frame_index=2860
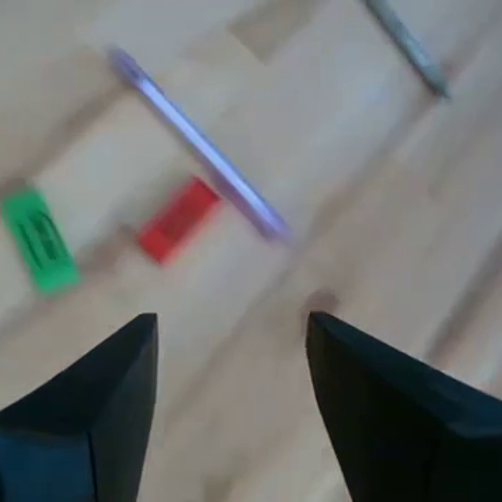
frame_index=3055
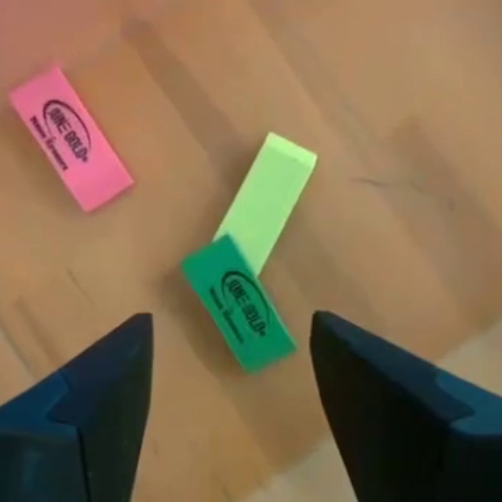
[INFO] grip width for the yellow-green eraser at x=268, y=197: 2.0 cm.
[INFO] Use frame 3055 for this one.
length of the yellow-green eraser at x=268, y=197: 4.2 cm.
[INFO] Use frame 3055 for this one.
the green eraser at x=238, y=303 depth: 15.3 cm.
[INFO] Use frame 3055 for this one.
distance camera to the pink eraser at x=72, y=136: 16.0 cm.
